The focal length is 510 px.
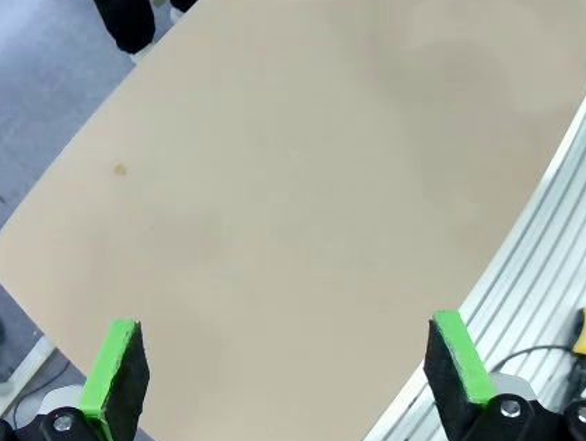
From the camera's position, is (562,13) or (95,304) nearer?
(95,304)

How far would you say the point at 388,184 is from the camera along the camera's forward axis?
2.260 ft

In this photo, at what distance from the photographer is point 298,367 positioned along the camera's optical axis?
2.115 ft

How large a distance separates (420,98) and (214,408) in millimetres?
520

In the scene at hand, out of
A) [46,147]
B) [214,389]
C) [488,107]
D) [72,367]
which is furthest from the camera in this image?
[46,147]

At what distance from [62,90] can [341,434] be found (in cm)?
164.3

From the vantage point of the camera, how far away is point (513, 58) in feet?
2.356

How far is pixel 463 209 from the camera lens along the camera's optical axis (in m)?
0.675

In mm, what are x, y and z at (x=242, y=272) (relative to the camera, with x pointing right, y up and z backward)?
(-67, -70, -676)

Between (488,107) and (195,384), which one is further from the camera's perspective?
(488,107)

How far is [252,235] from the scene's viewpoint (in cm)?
68.5

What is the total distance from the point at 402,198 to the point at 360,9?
31.1 centimetres

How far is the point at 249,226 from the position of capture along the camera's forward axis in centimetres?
68.8

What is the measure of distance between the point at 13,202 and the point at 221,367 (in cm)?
139.2

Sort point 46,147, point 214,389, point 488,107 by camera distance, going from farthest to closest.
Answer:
point 46,147
point 488,107
point 214,389

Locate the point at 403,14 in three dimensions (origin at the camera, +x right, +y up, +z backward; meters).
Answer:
(0.175, 0.322, -0.743)

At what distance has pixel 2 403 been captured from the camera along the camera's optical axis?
147.5 centimetres

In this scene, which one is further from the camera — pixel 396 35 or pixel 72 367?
pixel 72 367

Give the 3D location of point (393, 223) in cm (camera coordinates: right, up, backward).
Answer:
(13.6, -0.4, -67.8)

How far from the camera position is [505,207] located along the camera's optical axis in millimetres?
672

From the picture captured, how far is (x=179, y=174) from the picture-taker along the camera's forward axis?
71.0 cm

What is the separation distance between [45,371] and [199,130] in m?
1.256

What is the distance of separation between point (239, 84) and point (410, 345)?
442 millimetres
